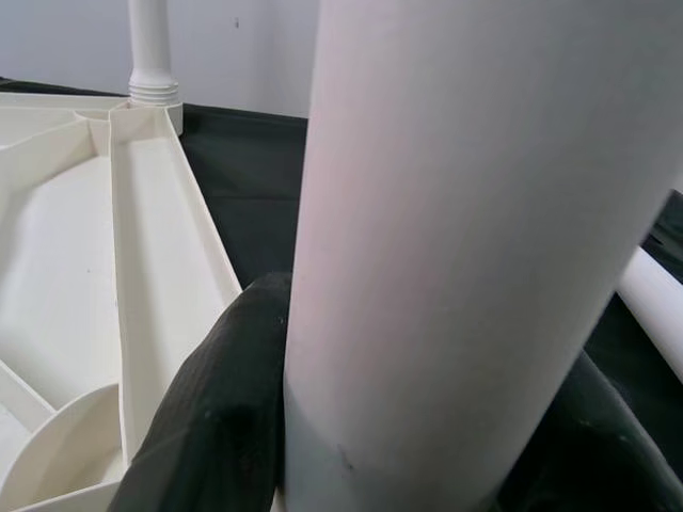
Query: What's the z-distance of point (456,100) from the camera? Tell me briefly.
Result: In camera coordinates, point (456,100) has a depth of 1.7 inches.
Query: camera to point (615,54) distance pls
Tell me briefly.
Result: The z-distance from the camera to point (615,54) is 1.6 inches.
Query: Point (559,129) and point (155,109): which of them is farther from the lens? Tell me briefly.
Result: Out of point (559,129) and point (155,109), the one further from the camera is point (155,109).
